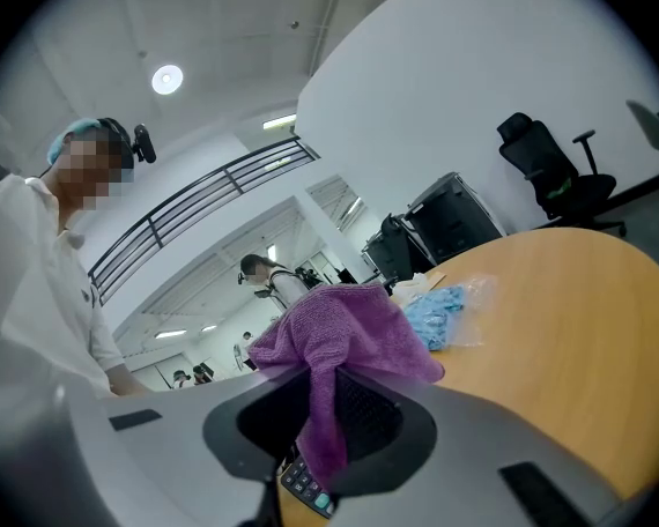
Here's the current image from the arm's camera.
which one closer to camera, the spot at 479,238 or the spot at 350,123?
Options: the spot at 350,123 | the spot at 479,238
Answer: the spot at 479,238
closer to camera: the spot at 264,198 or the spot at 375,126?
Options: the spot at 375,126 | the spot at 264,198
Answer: the spot at 375,126
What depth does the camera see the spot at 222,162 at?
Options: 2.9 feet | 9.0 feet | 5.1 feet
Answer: 9.0 feet
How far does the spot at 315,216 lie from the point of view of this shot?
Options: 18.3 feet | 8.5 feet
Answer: 8.5 feet
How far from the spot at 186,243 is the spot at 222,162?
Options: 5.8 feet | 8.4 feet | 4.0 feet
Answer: 5.8 feet
